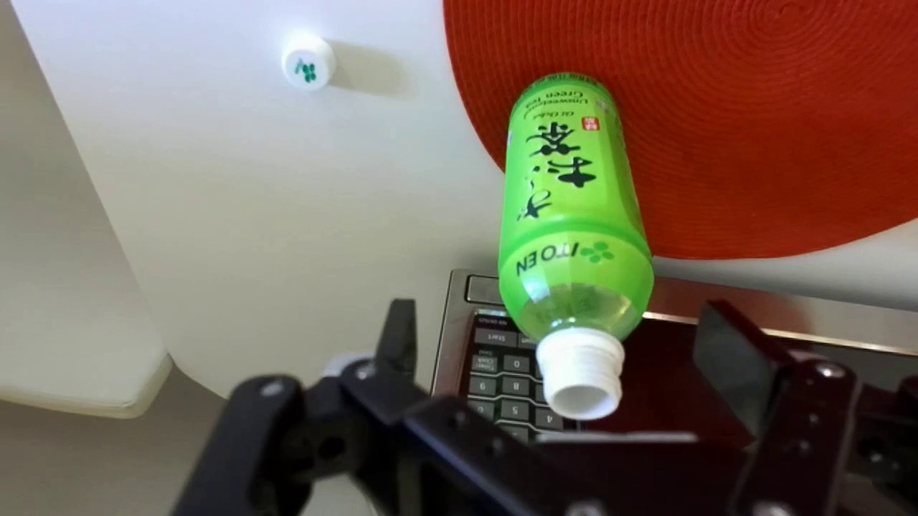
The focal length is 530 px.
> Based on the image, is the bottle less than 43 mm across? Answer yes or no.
No
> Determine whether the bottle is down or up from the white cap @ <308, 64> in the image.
Down
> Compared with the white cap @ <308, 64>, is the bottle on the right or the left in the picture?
Right
